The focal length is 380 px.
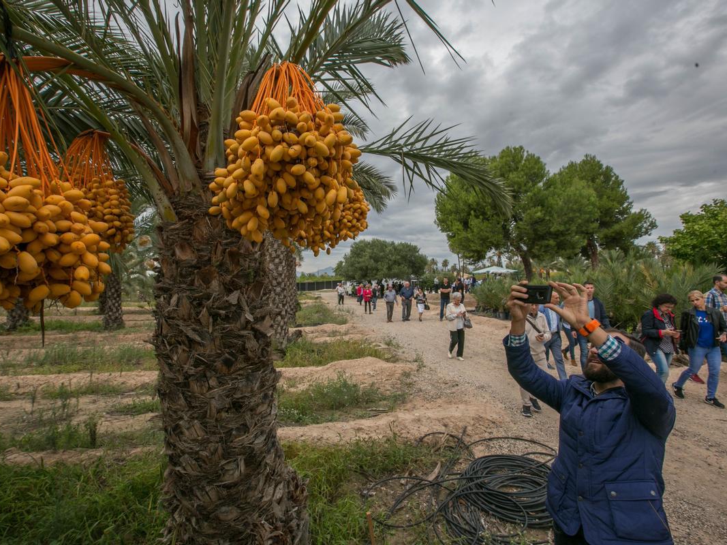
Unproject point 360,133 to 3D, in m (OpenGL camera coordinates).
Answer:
(-0.12, 4.50, -12.44)

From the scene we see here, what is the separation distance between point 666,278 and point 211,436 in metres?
12.7

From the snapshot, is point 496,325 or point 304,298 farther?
point 304,298

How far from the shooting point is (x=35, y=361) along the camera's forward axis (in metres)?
9.13

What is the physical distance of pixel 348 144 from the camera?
1.58m

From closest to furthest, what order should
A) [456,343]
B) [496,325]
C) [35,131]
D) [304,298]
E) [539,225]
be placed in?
1. [35,131]
2. [456,343]
3. [496,325]
4. [539,225]
5. [304,298]

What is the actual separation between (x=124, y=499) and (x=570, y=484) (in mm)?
3378

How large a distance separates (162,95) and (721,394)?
9235 mm

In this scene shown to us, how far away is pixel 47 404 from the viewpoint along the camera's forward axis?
6076 mm

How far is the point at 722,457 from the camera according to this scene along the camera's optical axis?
466cm

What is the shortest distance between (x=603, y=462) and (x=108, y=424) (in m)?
5.83

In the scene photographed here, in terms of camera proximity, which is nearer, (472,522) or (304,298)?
(472,522)

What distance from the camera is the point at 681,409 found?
20.0 ft

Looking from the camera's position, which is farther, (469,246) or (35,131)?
(469,246)

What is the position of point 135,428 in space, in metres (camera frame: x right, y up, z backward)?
(-3.03, -2.07, -5.02)

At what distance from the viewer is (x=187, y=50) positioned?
227cm

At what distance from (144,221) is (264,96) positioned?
48.4 feet

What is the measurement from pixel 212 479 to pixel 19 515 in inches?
85.2

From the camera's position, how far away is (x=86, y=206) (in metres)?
1.39

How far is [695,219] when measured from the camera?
566 inches

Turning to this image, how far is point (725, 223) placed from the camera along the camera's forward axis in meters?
12.2

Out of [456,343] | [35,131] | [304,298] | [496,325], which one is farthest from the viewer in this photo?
[304,298]

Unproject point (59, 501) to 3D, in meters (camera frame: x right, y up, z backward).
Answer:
(-2.37, -1.78, -2.93)
